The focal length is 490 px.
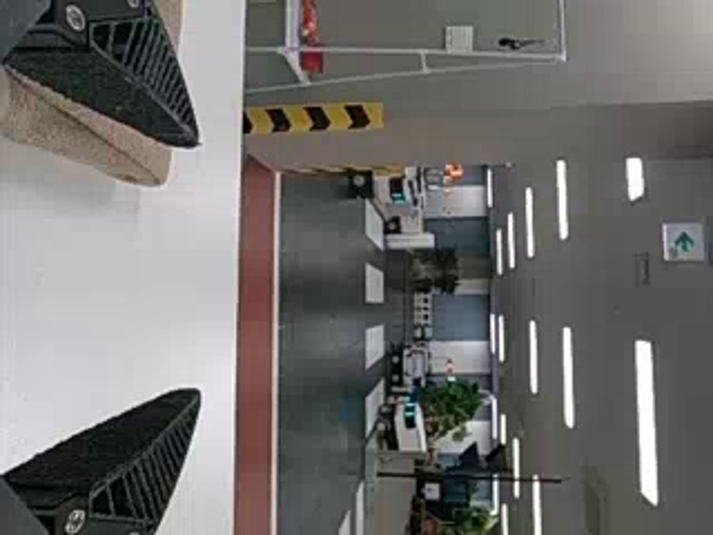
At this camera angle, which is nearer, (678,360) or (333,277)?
(678,360)

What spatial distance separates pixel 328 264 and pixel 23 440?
178.75 inches

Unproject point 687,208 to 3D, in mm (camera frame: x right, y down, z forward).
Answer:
(2235, -400, 3096)

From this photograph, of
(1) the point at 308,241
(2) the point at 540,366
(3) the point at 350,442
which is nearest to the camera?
(1) the point at 308,241

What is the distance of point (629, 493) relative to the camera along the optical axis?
413.2 cm

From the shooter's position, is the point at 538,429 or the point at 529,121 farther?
the point at 538,429

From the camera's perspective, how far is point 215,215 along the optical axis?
22.82 inches

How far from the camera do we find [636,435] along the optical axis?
4032 mm

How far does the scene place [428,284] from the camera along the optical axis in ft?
38.445

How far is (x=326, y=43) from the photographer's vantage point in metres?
2.304

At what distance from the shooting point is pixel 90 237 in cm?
38.9

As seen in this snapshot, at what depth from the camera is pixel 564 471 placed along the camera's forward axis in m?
6.482

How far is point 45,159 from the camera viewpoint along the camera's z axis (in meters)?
0.348

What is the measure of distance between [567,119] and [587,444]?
4639 millimetres

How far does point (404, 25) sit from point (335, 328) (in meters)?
3.333

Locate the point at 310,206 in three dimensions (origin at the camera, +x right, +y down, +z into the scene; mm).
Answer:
(-389, -532, 4233)

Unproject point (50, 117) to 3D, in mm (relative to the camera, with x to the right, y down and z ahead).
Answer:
(-183, -90, 301)

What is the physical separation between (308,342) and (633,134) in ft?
9.315

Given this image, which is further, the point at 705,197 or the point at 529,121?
the point at 705,197

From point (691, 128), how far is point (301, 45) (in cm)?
189.8

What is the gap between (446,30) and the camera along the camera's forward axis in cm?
219.4

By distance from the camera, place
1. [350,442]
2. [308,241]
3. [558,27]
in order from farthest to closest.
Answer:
[350,442] > [308,241] > [558,27]

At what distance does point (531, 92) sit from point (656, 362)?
8.665 ft
